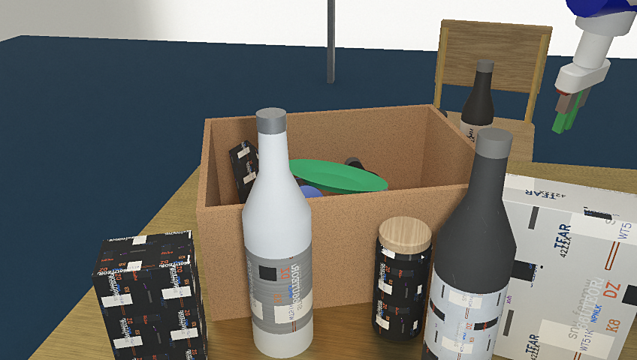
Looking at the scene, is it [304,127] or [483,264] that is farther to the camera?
[304,127]

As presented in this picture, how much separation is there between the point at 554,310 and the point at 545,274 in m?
0.048

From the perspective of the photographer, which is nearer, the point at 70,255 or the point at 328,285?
the point at 328,285

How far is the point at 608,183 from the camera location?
974 mm

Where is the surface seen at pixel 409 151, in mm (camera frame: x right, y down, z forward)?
(169, -54, 914)

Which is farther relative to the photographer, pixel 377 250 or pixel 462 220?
pixel 377 250

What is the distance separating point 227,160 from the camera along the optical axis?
86.3 centimetres

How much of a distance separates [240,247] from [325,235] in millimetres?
106

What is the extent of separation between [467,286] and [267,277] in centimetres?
20.9

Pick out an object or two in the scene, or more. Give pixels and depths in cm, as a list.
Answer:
- plate (336, 176): 76.6 cm
- box (152, 297): 51.2 cm
- bottle (278, 247): 51.8 cm

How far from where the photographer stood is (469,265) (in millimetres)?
463

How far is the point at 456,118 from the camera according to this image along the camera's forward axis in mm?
2098

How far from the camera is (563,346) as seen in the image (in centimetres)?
55.7

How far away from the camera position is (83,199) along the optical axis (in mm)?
2433

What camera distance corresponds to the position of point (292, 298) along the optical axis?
557 millimetres

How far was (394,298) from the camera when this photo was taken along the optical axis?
22.85 inches

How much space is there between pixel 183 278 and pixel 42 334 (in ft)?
4.745

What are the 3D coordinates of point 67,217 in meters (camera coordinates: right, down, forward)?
(-1.163, 0.173, 2.290)
